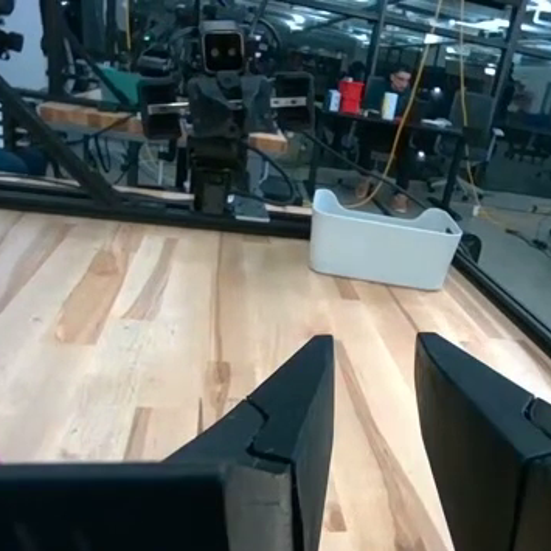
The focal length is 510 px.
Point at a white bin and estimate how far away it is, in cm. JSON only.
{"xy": [382, 249], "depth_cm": 63.5}
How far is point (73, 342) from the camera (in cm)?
41.6
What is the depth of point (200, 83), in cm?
51.5
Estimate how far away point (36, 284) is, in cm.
50.0
